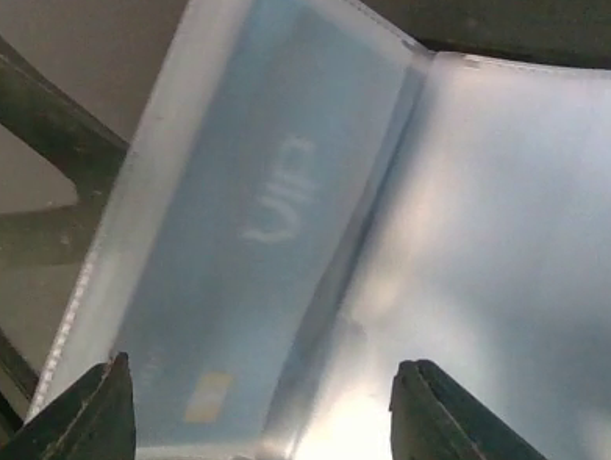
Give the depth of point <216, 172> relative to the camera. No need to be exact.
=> ~0.10 metres
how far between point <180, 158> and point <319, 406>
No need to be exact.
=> ~0.07 metres
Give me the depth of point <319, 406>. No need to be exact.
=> ~0.14 metres
